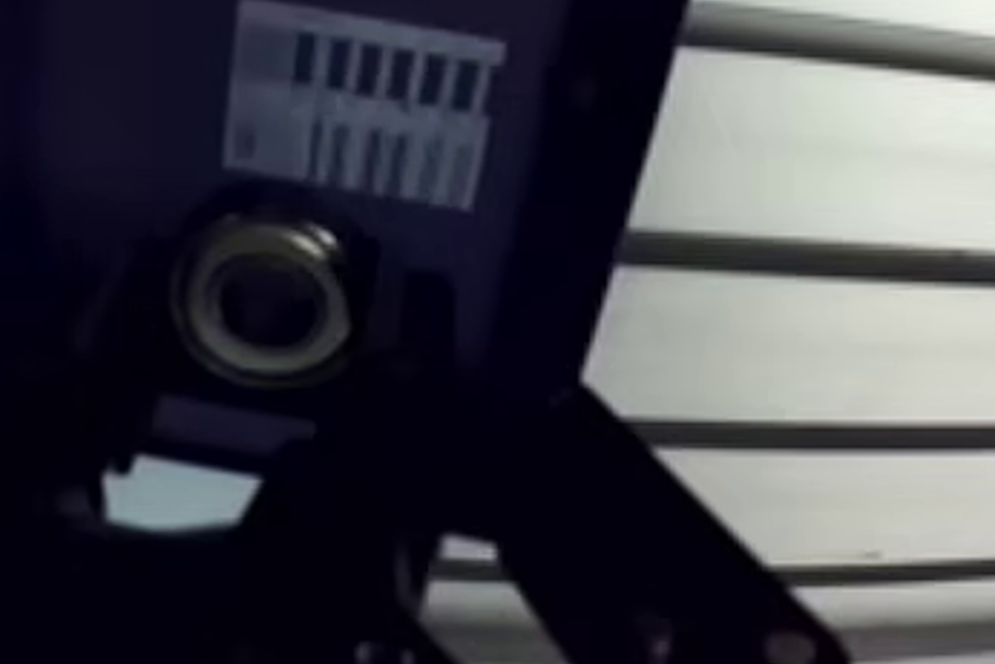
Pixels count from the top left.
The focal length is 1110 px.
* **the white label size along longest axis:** 5cm
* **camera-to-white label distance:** 21cm
